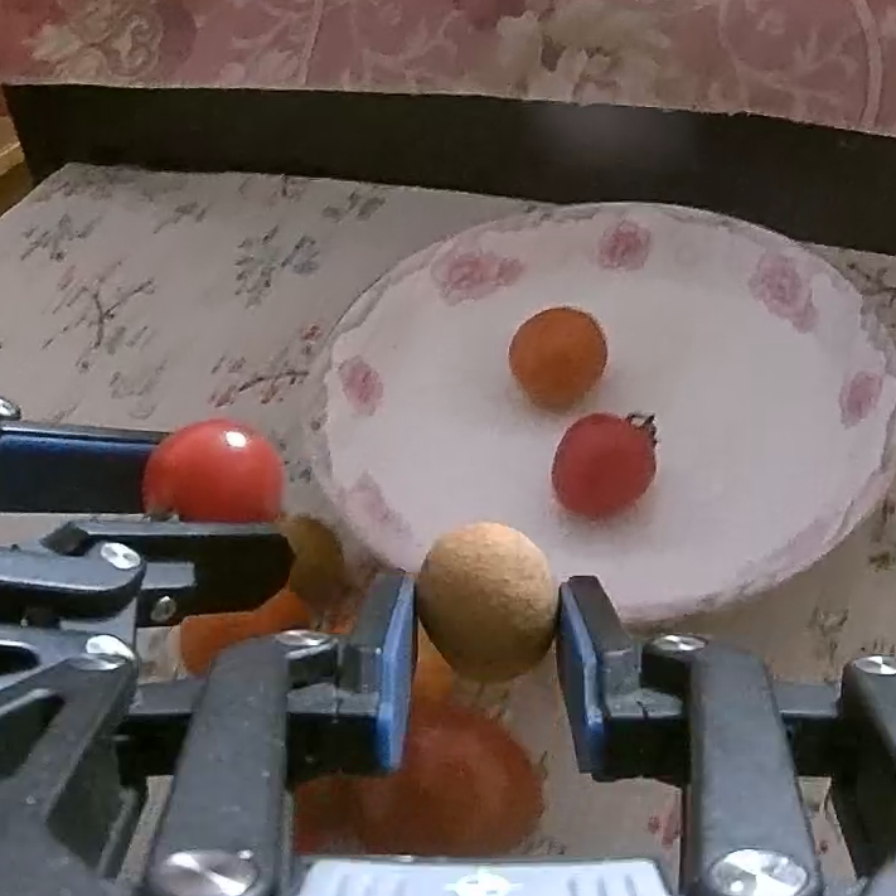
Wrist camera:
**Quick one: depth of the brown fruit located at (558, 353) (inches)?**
Around 11.8 inches.

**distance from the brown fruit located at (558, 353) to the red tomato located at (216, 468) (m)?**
Around 0.144 metres.

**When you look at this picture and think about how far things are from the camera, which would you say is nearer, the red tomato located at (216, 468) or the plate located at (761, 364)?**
The red tomato sits closer.

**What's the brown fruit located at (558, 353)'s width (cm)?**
Best guess: 3.2 centimetres.

